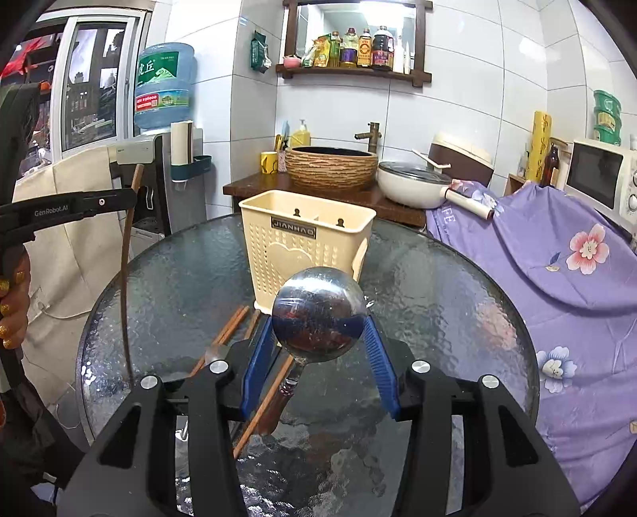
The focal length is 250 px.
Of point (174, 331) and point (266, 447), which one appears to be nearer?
point (266, 447)

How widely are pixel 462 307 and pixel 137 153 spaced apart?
44.90 inches

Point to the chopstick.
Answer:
(126, 278)

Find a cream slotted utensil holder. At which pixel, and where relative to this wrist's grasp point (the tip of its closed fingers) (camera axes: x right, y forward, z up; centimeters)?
(307,243), offset (-1.2, 11.5, 5.0)

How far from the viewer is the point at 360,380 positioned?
0.816 ft

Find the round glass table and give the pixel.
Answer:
(438,298)

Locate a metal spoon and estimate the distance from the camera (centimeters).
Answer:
(319, 314), 11.2 centimeters

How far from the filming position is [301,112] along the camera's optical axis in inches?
44.63

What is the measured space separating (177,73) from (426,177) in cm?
103.6

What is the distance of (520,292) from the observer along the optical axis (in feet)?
1.626

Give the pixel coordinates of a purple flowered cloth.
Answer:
[557,259]

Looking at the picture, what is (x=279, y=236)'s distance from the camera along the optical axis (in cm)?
25.7

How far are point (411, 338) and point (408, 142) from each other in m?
1.056

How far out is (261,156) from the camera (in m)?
1.131

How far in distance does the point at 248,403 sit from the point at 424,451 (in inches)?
2.08

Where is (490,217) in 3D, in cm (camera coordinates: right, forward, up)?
(53.8, 62.5, 12.3)

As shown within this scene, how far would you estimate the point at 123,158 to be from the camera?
740 mm

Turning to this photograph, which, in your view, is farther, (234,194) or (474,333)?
(234,194)

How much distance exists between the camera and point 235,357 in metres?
0.083

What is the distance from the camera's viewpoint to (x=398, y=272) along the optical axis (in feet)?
1.482

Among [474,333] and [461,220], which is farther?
[461,220]

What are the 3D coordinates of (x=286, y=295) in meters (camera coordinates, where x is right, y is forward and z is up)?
(-0.016, 0.118, -0.019)
